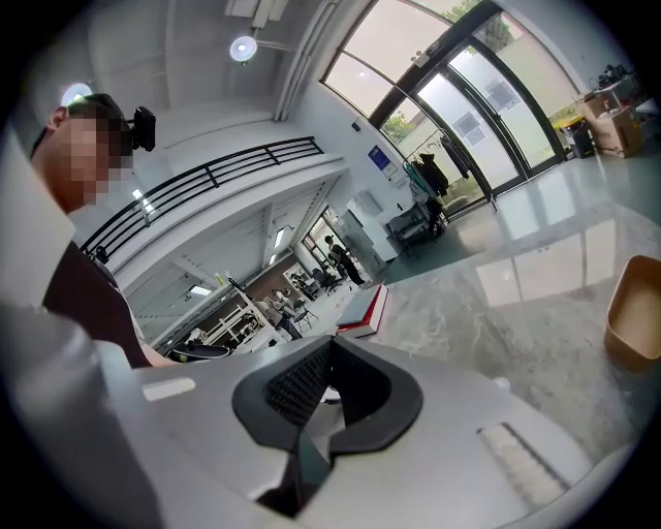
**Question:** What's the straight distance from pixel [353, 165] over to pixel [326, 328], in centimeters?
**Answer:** About 374.7 cm.

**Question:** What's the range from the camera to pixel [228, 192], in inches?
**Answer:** Roughly 76.1 in from the viewpoint.

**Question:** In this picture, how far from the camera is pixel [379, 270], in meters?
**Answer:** Its depth is about 3.921 m.

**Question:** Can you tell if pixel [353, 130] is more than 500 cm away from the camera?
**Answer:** No

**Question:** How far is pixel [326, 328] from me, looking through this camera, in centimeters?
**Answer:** 332.1 cm or so.

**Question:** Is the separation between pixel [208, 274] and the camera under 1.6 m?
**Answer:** No

